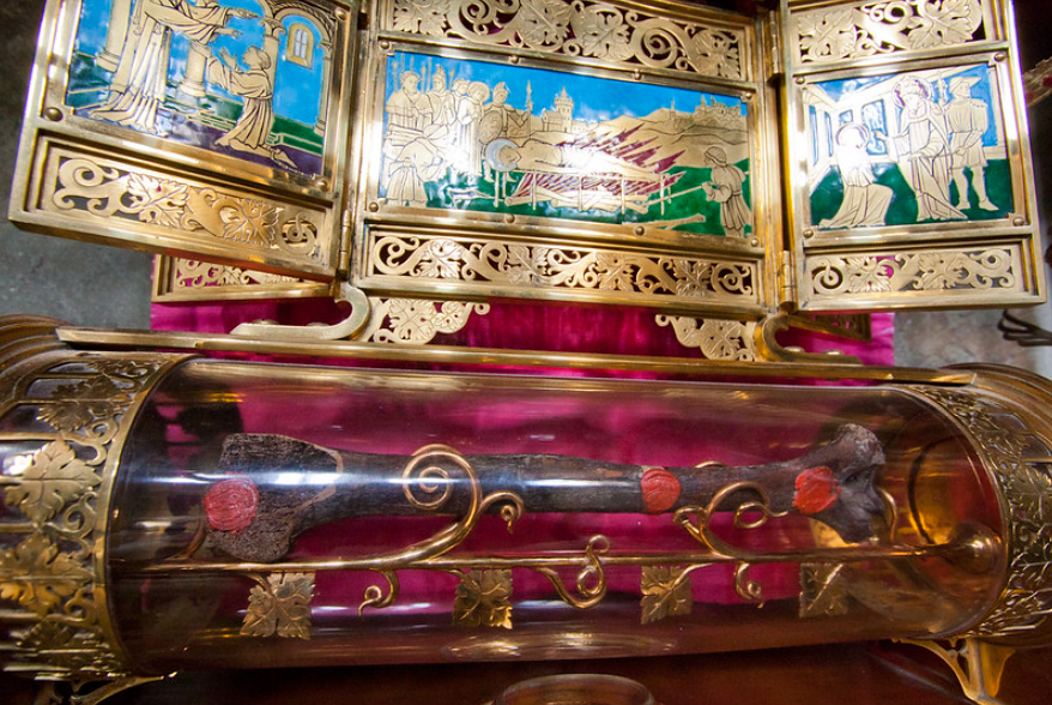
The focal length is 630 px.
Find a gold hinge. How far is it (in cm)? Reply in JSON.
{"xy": [773, 43], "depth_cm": 47.1}
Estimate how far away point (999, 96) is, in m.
0.435
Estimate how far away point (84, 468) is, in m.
0.273
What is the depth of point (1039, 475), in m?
0.340
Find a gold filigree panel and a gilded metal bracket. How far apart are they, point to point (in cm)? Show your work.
Gold filigree panel: pixel (555, 270), depth ≈ 42.0 cm
Gilded metal bracket: pixel (315, 330), depth ≈ 37.7 cm
Offset in the image plane ≈ 15.2 cm
Depth offset = 42.0 − 37.7 = 4.3 cm
Distance = √(offset in the image plane² + depth offset²) = √(15.2² + 4.3²) = 15.8 cm
